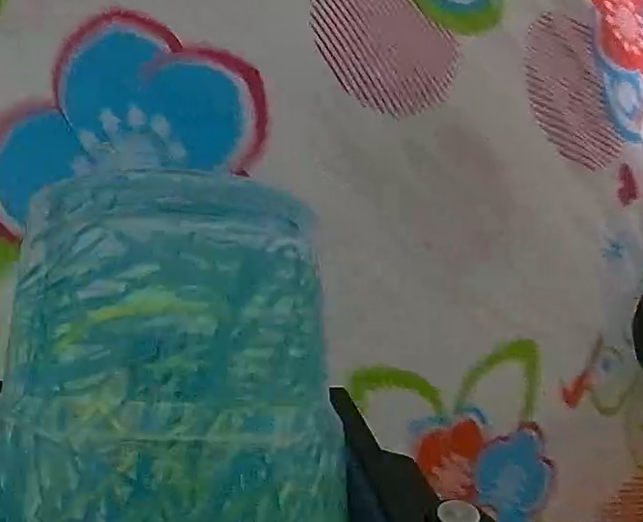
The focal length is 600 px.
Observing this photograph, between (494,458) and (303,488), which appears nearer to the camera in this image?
(303,488)

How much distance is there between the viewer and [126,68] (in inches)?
6.27

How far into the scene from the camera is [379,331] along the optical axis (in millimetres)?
182

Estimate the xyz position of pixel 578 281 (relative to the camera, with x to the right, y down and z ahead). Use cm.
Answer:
(9.9, 0.8, 21.2)

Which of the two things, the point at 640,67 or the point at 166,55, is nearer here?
the point at 166,55

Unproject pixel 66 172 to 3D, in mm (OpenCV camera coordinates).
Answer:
(-70, -25, 152)

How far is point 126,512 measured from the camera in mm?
65

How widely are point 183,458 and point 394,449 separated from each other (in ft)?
0.410

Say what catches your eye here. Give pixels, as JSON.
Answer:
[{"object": "clear plastic cup", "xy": [162, 417]}]

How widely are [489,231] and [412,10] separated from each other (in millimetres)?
79

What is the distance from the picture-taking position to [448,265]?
19.1cm

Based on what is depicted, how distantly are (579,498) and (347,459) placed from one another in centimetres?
17.0

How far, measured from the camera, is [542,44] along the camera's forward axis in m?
0.213

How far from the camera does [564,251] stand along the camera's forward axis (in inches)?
8.24

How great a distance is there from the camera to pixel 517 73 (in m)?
0.206

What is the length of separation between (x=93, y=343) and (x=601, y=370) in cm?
20.4

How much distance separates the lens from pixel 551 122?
0.690 feet

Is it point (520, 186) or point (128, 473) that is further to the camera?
point (520, 186)
